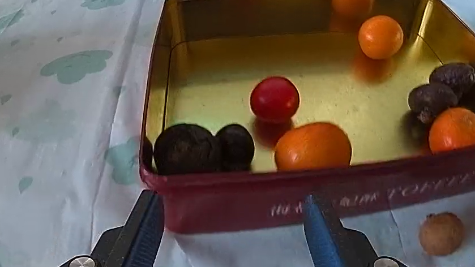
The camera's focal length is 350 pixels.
Q1. A guess about which side of the red fruit at (273,100) the dark fruit at (433,98) is on turned out incorrect. Which side was guessed, left or right?
A1. left

Q2. If you were aiming the camera, would you swing it left or right to put the small brown fruit at (439,231) dead centre?
A2. right

Q3. After a horizontal flip (left swapped with right), which half of the image would the small brown fruit at (439,231) be in, left or right?
A3. left

Q4. If you swept your gaze across the photo from one side edge to the other, which edge, left or right, should you start from to reach the small orange at (313,144) as early as possible?
A4. right

Q5. If you walked around to the far side and faced the camera, would the dark fruit at (433,98) be on your left or right relative to the small orange at (313,144)?
A5. left

